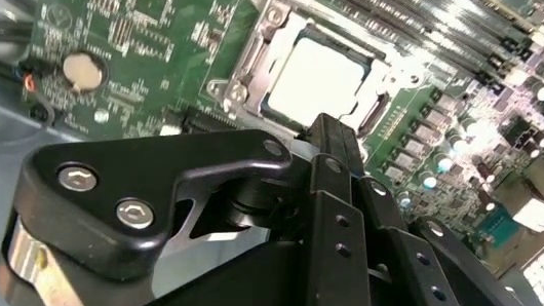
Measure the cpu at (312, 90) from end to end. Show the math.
Actual size ≈ 4.4 cm
Edge pixels: (296, 121), (335, 50)
Apparent size = √((335 − 296)² + (121 − 50)²) = 81 px
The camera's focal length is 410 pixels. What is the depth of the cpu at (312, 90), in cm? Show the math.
Distance from the camera = focal length × actual size / apparent size = 410 × 4.4 / 81 = 22.3 cm
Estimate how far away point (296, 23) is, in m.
0.200
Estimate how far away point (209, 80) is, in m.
0.223
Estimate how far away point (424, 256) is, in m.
0.094
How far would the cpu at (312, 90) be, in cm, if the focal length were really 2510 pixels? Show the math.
Distance from the camera = focal length × actual size / apparent size = 2510 × 4.4 / 81 = 136.3 cm
